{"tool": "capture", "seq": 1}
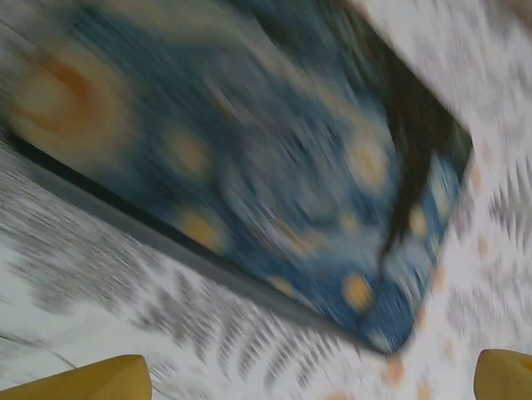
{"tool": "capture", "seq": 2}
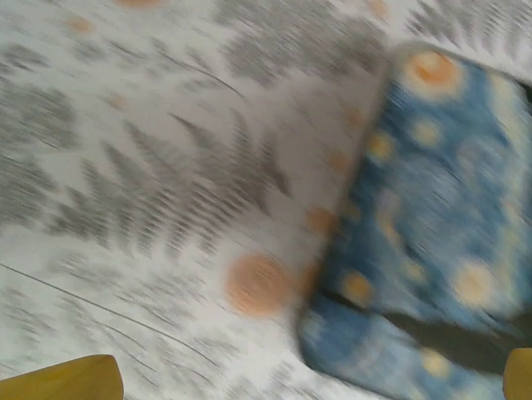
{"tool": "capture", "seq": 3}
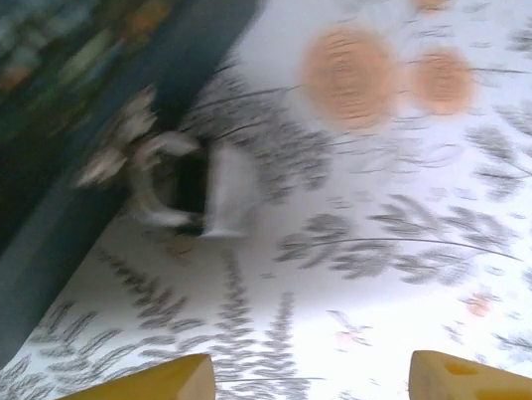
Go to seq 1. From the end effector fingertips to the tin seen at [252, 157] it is 7.6 cm.
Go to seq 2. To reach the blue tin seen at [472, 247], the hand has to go right.
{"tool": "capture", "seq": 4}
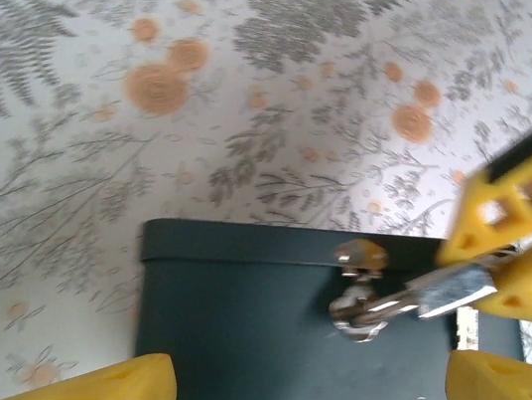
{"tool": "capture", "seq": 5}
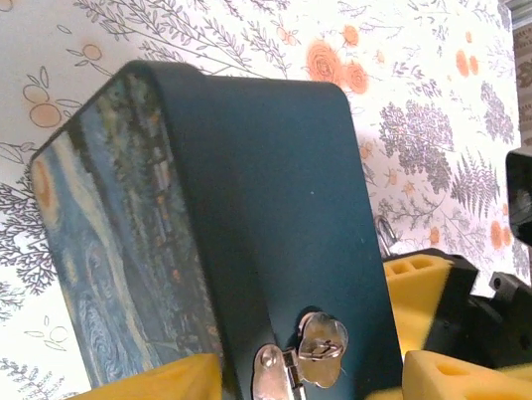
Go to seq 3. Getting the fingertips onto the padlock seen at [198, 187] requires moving 3.4 cm left, 3.2 cm up and 4.0 cm forward.
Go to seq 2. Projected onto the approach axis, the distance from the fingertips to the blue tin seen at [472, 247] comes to 8.9 cm.
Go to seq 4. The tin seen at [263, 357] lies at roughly 13.8 cm from the camera.
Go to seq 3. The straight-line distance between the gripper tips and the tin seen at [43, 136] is 7.3 cm.
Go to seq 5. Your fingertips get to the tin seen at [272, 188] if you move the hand 1.1 cm left, 3.4 cm up and 3.3 cm forward.
